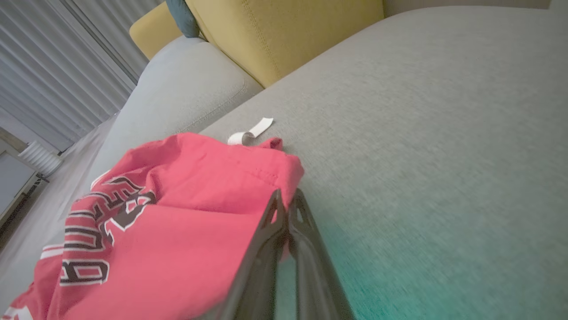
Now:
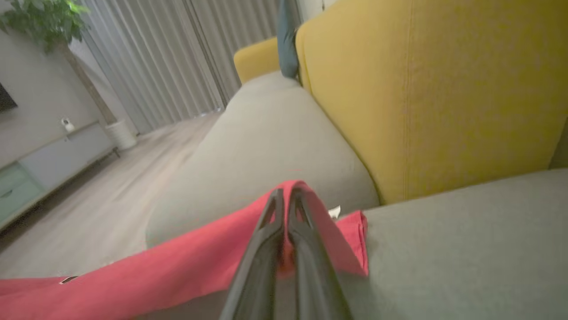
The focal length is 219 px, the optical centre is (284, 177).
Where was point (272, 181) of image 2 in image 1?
[177, 115]
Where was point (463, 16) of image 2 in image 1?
out of view
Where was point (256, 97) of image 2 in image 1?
[162, 64]
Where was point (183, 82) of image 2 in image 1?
[85, 78]
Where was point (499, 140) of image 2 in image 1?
[331, 13]
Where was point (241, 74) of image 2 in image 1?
[145, 51]
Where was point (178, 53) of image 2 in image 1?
[65, 48]
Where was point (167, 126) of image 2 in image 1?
[88, 134]
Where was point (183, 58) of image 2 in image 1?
[74, 52]
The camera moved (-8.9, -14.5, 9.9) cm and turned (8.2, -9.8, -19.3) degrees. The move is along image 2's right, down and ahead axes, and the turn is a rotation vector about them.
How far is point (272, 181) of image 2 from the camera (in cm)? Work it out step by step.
In image 1: (177, 115)
Lens distortion: small
With the camera's turn undone = (177, 115) rotated by (-8.2, 9.8, 19.3) degrees = (241, 127)
Disparity in y = 127 − 181 = -54 px
Pixels from centre = 127 − 177 = -50 px
Depth = (focal length × move down − pixels from centre × move ahead) ÷ disparity = (219 × (-14.5) − (-50) × 9.9) ÷ (-54) = (-3175.5 − (-495)) ÷ (-54) = -2680.5 ÷ (-54) = 49.6 cm
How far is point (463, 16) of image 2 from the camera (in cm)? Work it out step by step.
In image 1: out of view, so can't triangulate
Depth by eye ≈ 26.2 cm
